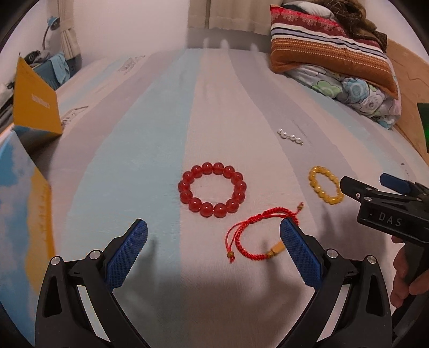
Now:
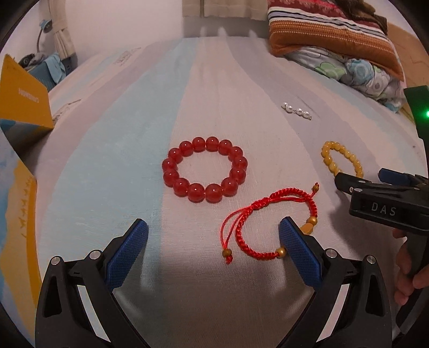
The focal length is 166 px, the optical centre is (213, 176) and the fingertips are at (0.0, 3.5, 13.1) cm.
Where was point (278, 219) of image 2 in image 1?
[268, 230]
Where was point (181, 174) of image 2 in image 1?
[194, 193]
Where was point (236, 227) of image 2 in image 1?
[236, 235]
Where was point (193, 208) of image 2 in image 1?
[204, 221]
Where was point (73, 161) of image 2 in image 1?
[90, 172]
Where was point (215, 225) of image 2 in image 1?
[221, 234]
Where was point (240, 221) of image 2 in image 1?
[239, 231]
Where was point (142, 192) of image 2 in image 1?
[161, 207]
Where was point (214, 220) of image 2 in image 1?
[220, 231]
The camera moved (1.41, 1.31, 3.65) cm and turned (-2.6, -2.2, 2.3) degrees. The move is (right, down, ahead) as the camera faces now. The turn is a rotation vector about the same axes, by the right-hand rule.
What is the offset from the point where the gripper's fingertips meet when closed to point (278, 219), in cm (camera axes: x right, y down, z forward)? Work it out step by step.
Same point in image 1: (268, 230)
Lens distortion: small
With the camera's turn undone = (268, 230) rotated by (2.6, 2.2, -2.3) degrees = (276, 220)
Disparity in x = 276 - 278 = -2 px, too small to triangulate
Estimated depth: about 11.5 cm
Right of the camera: about 4.9 cm
Down from the camera: about 3.2 cm
Offset = (right, down, depth) - fingertips = (4.9, 3.2, 11.5) - (0.0, 3.5, 13.1) = (4.9, -0.3, -1.6) cm
Would the fingertips close on that exact spot? maybe
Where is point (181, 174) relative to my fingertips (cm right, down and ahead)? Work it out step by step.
Same point in image 1: (194, 193)
Lens distortion: small
With the camera's turn undone = (194, 193) rotated by (2.6, 2.2, -2.3) degrees = (201, 186)
Disparity in x = 201 - 181 = 20 px
Pixels from centre = 201 - 213 = -12 px
Depth = (focal length * move right - pixels from centre * move ahead) / disparity = (166 * 1.41 - (-12) * 3.65) / 20 = (234.06 - (-43.8)) / 20 = 277.86 / 20 = 13.9 cm
Right of the camera = (x - centre x) * depth / focal length = (181 - 213) * 13.9 / 166 = -2.7 cm
Down from the camera = (y - centre y) * depth / focal length = (174 - 176) * 13.9 / 166 = -0.2 cm
Offset = (right, down, depth) - fingertips = (-2.7, -0.2, 13.9) - (0.0, 3.5, 13.1) = (-2.7, -3.7, 0.8) cm
Would the fingertips close on that exact spot? no
